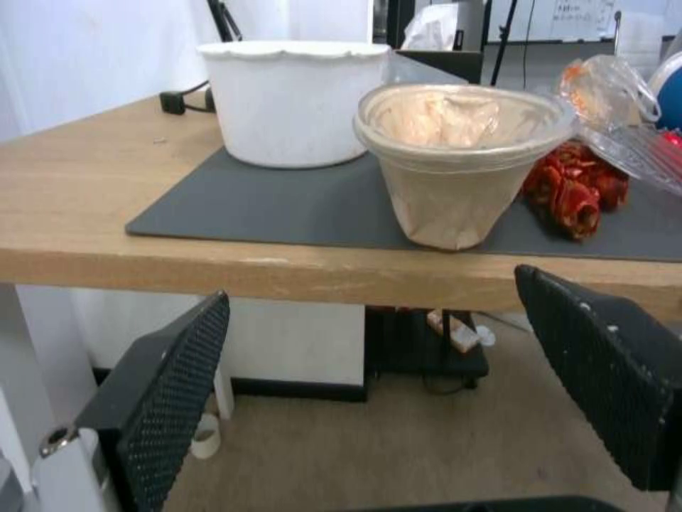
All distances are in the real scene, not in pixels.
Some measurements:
need distance the spot at pixel (213, 321) to the spot at pixel (114, 217)
25.9 centimetres or so.

need distance the spot at pixel (643, 255) to the spot at pixel (425, 291)
16.2 centimetres or so.

need distance the spot at pixel (229, 446) to the spot at pixel (463, 468)
68.6 centimetres or so.

What's the z-distance of the spot at pixel (241, 154) from the camera?
That's 38.4 centimetres.

Need depth of the spot at pixel (643, 255) from the camera.
I'd say 24.7 centimetres.

What's the z-distance of the spot at pixel (229, 446) from the camera?
Estimated at 102.7 centimetres.

For this image, is the spot at pixel (213, 321) less than 5 centimetres away from the camera?
No.

What's the camera depth reading for the spot at pixel (463, 468)?
Roughly 98.1 centimetres from the viewpoint.

